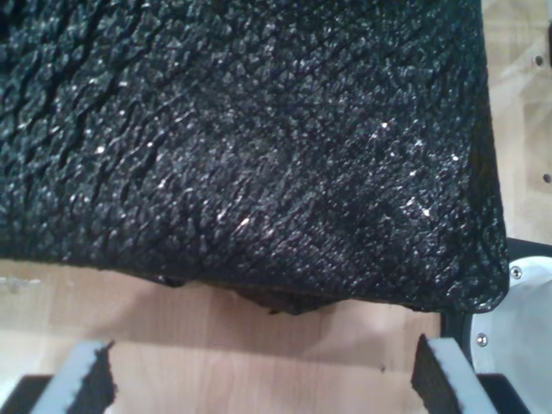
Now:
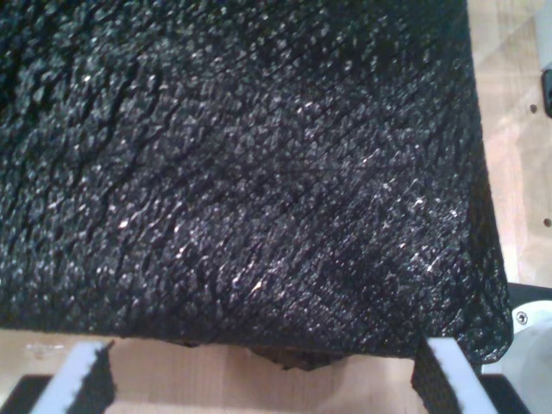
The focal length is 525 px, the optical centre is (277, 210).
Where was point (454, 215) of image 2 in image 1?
[455, 159]
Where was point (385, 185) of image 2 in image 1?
[384, 124]
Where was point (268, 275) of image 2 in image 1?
[256, 212]
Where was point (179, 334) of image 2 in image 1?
[160, 268]
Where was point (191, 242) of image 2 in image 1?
[174, 173]
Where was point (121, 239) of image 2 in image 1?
[97, 165]
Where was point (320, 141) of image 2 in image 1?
[316, 74]
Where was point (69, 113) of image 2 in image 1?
[42, 28]
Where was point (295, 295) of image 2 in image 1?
[284, 234]
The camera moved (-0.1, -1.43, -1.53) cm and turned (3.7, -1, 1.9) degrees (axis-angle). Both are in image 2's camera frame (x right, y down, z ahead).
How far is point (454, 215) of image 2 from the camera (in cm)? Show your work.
Same point in image 1: (455, 159)
Lens distortion: small
With the camera's turn undone = (455, 159) rotated by (-3.7, 1, -1.9) degrees = (463, 187)
Parallax in y = 187 - 215 = -28 px
Pixels from centre = 187 - 210 = -23 px
Depth = (focal length * move down - pixels from centre * move ahead) / parallax = (525 * (-1.43) - (-23) * (-1.53)) / (-28) = (-750.75 - 35.19) / (-28) = -785.94 / (-28) = 28.1 cm
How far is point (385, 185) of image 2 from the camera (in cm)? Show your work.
Same point in image 1: (384, 124)
Lens distortion: small
With the camera's turn undone = (384, 124) rotated by (-3.7, 1, -1.9) degrees = (390, 155)
Parallax in y = 155 - 185 = -30 px
Pixels from centre = 155 - 210 = -55 px
Depth = (focal length * move down - pixels from centre * move ahead) / parallax = (525 * (-1.43) - (-55) * (-1.53)) / (-30) = (-750.75 - 84.15) / (-30) = -834.9 / (-30) = 27.8 cm
